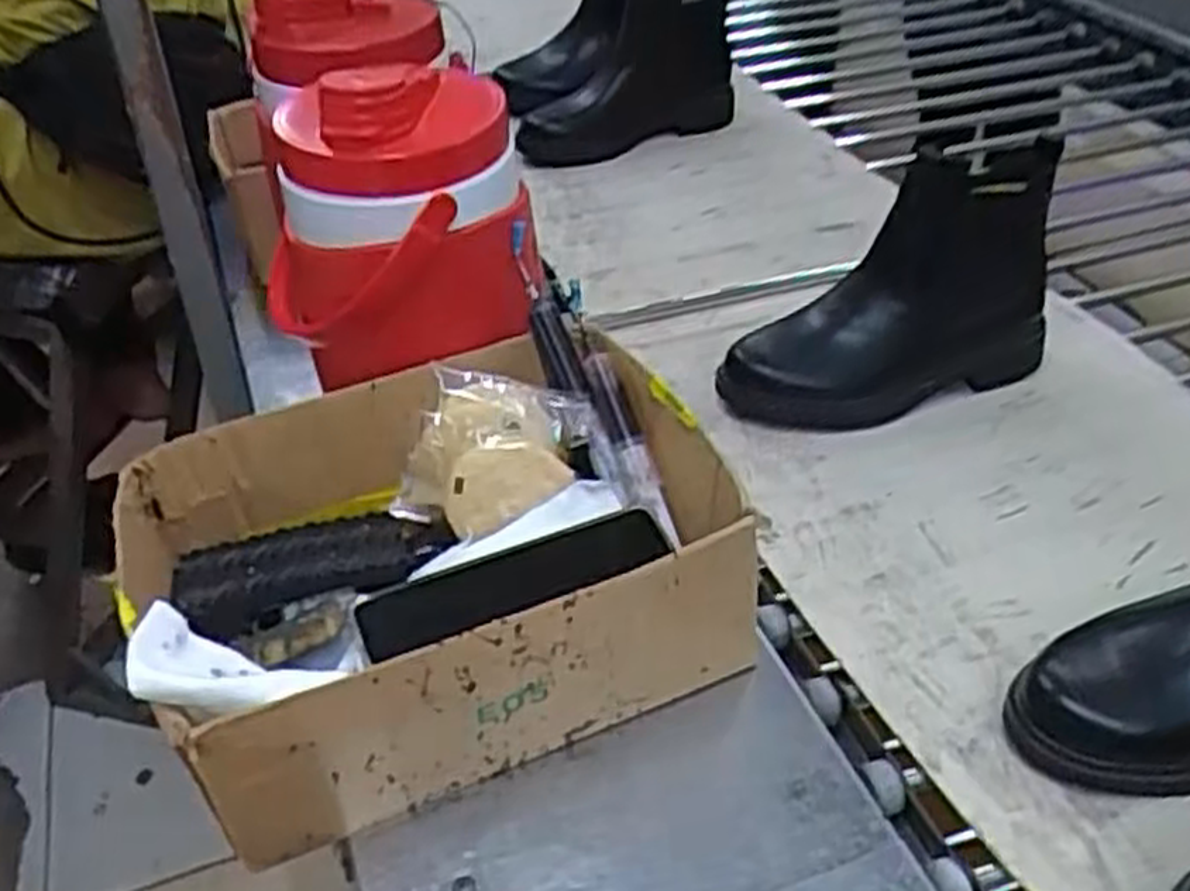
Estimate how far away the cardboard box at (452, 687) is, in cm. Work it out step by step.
Edge pixels: (154, 717), (737, 484)
Real size ≈ 32.0 cm
Apparent size = sqrt((737 - 154)^2 + (717 - 484)^2) = 628 px
Focal length ≈ 1110 px
Depth = focal length * real size / apparent size = 1110 * 32.0 / 628 = 56.6 cm
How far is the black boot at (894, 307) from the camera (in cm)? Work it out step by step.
Edge pixels: (1061, 142), (783, 429)
Real size ≈ 27.1 cm
Apparent size = sqrt((1061 - 783)^2 + (429 - 142)^2) = 400 px
Depth = focal length * real size / apparent size = 1110 * 27.1 / 400 = 75.2 cm
